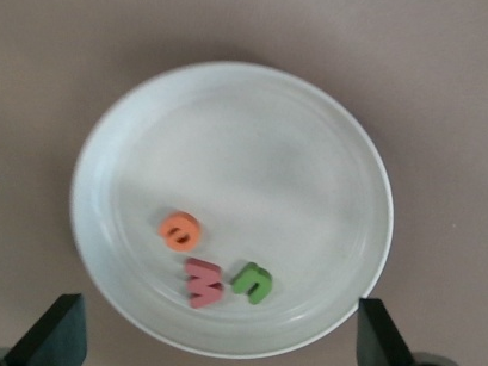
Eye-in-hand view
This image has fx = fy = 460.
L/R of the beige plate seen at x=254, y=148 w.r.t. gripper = Right
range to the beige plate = 12 inches
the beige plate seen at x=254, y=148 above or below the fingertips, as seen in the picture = Above
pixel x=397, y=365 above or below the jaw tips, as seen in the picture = Below
